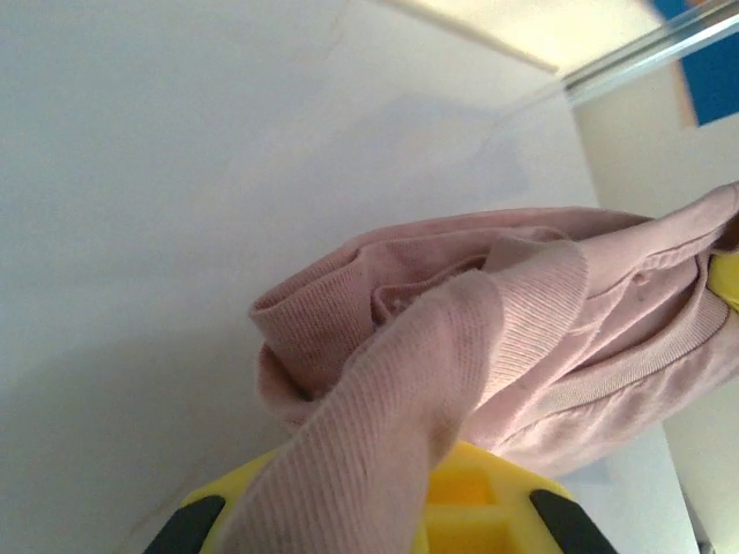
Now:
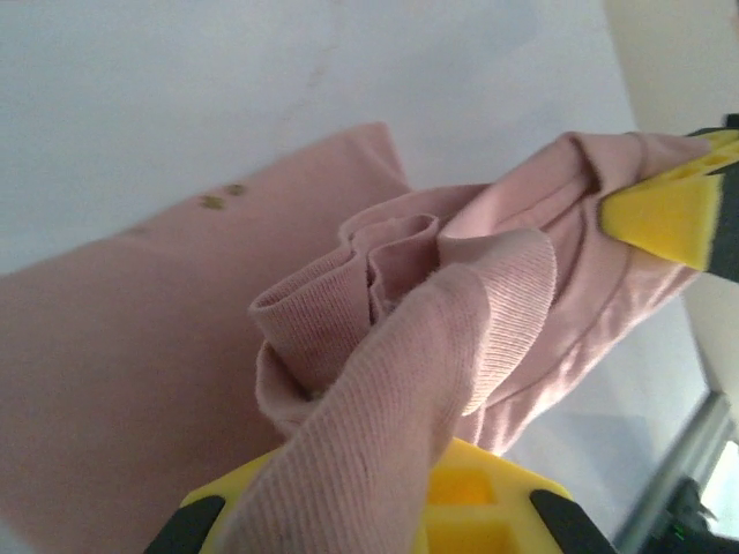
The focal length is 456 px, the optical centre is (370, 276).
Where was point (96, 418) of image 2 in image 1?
out of view
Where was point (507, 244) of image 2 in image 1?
moved
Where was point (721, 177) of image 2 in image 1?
out of view
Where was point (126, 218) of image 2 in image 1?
out of view
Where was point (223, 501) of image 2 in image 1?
on the gripper
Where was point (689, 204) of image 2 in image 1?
out of view
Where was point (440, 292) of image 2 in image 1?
moved
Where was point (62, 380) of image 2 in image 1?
out of view
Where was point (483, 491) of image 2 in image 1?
on the gripper
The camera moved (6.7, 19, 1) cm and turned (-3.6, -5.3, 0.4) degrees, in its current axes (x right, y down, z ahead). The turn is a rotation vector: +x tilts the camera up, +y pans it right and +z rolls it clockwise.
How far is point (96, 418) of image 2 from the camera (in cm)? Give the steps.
Same point in image 1: out of view, so can't triangulate
Depth: about 16.5 cm
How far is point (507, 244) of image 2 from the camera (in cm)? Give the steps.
Same point in image 1: it moved, so can't triangulate
Depth: about 10.9 cm
